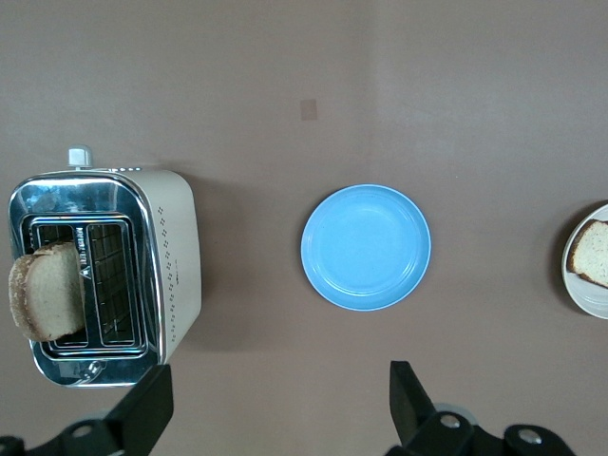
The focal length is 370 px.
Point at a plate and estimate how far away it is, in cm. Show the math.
Location: (366, 237)
Edges: (301, 247), (430, 247)
Span in pixels = 430 - 301 = 129 px
True span ≈ 19.9 cm
Depth = focal length * true span / span in pixels = 370 * 19.9 / 129 = 57.1 cm
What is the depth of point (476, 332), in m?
0.615
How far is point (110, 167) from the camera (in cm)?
55.2
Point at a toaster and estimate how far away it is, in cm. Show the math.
Location: (127, 218)
Edges: (98, 169), (116, 384)
Span in pixels = sqrt((116 - 98)^2 + (384 - 169)^2) = 216 px
True span ≈ 24.6 cm
Depth = focal length * true span / span in pixels = 370 * 24.6 / 216 = 42.1 cm
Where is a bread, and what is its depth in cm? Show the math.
Location: (45, 282)
Edges: (39, 249), (52, 339)
Span in pixels = sqrt((52 - 39)^2 + (339 - 249)^2) = 91 px
True span ≈ 9.6 cm
Depth = focal length * true span / span in pixels = 370 * 9.6 / 91 = 39.0 cm
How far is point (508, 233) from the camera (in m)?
0.584
